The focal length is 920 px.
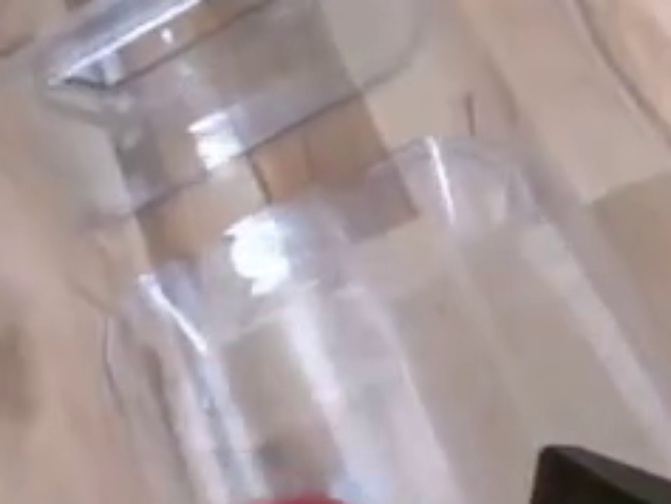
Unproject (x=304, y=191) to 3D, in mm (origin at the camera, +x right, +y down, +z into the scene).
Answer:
(-12, -20, 319)

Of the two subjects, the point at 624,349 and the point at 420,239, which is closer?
the point at 624,349

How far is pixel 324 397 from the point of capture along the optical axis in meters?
0.287

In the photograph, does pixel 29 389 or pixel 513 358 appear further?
pixel 29 389

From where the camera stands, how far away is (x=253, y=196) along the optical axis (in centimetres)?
32.2

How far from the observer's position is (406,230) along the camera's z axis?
12.03 inches

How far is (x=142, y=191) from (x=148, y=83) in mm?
47

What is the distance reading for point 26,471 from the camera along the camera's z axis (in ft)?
0.968

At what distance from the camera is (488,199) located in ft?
1.001

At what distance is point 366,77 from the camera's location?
0.332 m

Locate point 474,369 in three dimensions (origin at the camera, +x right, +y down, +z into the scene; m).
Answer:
(0.039, 0.035, 0.283)

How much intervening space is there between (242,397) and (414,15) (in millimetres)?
146

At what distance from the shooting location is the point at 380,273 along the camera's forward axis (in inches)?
11.86

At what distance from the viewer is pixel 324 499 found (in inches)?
10.80

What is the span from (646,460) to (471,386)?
4.9cm

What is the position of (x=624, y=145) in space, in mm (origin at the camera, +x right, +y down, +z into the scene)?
(83, -31, 303)

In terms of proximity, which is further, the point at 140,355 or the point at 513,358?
the point at 140,355

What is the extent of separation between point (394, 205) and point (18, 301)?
138 mm

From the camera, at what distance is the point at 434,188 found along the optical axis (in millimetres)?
310

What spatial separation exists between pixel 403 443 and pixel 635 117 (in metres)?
0.121

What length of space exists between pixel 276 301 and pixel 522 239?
0.253 feet
